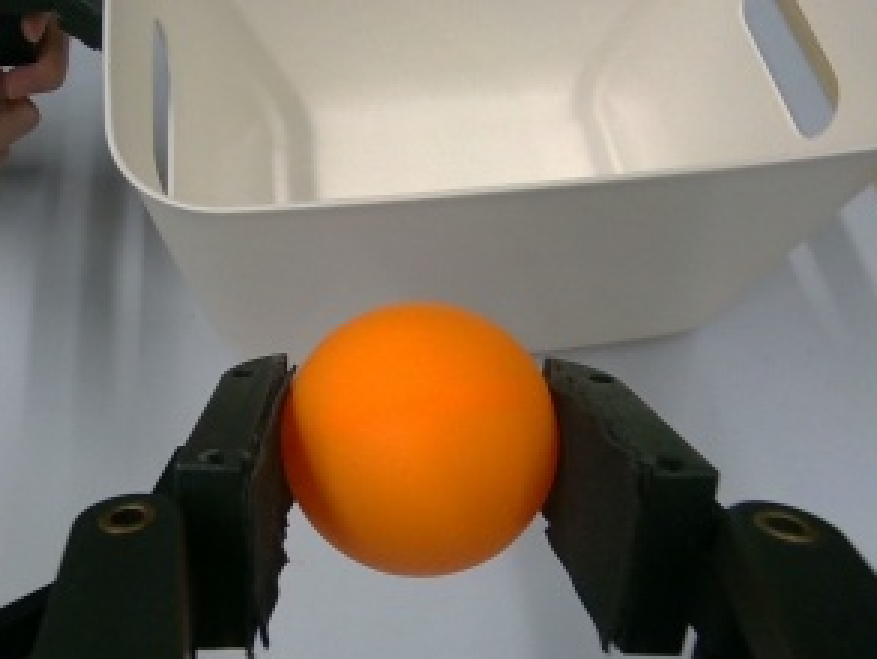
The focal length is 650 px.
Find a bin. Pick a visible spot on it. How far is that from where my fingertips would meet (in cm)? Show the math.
Where the fingertips would meet: pixel (400, 397), depth: about 11.2 cm
Bin: pixel (525, 166), depth: about 36.5 cm
Ahead = object depth - fingertip depth = 36.5 - 11.2 = 25.3 cm
Right of the fingertips: about 9.0 cm
Down from the fingertips: about -11.5 cm
Distance = sqrt(ahead^2 + right^2 + down^2) = sqrt(25.3^2 + 9.0^2 + (-11.5)^2) = 29.2 cm
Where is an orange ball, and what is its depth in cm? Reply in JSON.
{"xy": [414, 438], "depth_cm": 8.0}
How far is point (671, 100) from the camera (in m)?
0.34
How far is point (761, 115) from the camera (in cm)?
28.5
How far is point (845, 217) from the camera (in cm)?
35.3
